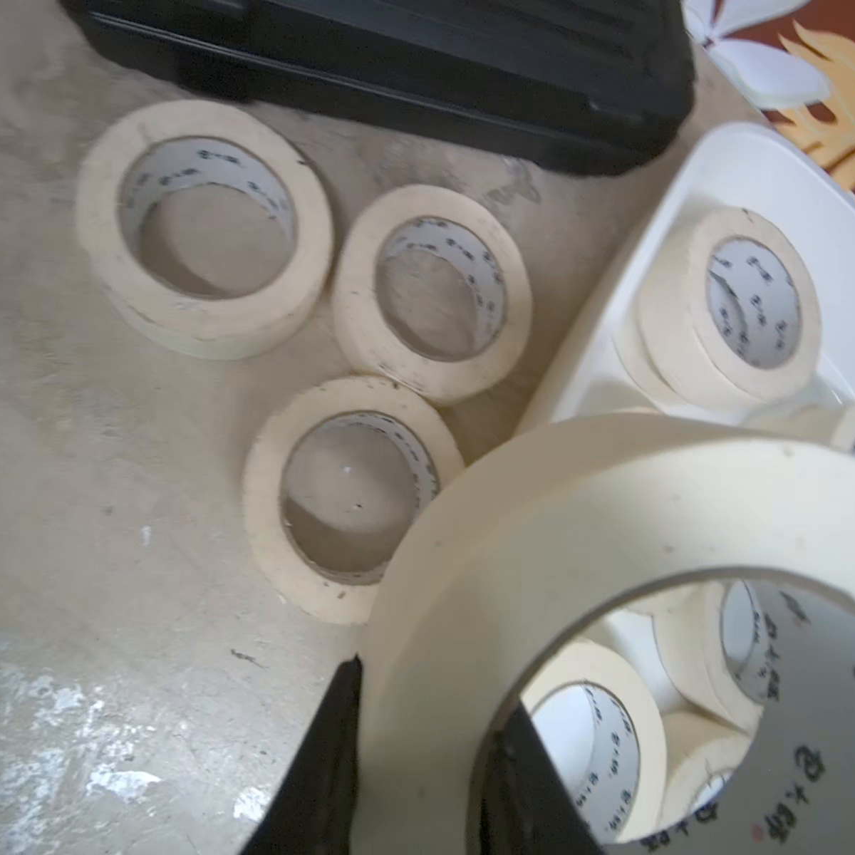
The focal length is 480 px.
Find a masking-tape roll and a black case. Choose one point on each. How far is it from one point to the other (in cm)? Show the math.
Masking-tape roll: at (176, 147), depth ≈ 23.6 cm
Black case: at (551, 81), depth ≈ 27.5 cm
Gap across the image ≈ 20.3 cm
Depth gap = 27.5 - 23.6 = 3.9 cm
Straight-line distance = √(gap across the image² + depth gap²) = √(20.3² + 3.9²) = 20.7 cm
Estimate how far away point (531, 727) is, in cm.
7.5
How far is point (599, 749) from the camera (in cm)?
28.2
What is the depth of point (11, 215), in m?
0.24
